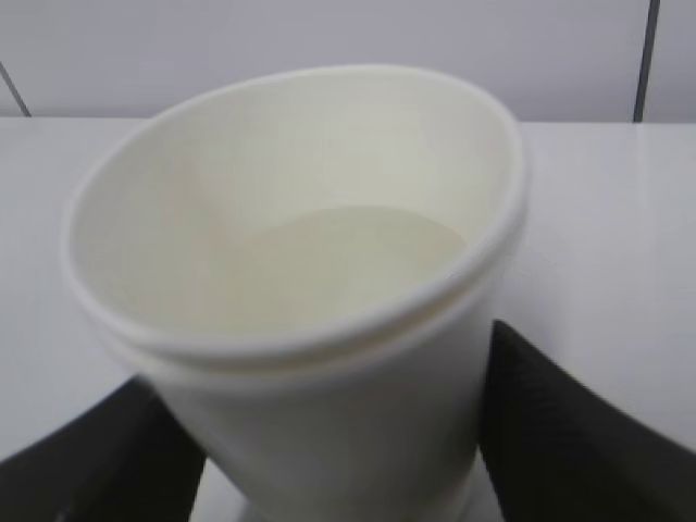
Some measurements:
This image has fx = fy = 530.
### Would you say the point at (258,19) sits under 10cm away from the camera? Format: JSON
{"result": false}

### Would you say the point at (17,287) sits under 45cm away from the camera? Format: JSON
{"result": true}

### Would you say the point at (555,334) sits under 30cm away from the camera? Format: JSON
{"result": true}

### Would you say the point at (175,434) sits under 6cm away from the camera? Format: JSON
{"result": false}

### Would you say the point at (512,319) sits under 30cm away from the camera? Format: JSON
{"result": true}

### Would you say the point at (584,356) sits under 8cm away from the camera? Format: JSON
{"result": false}

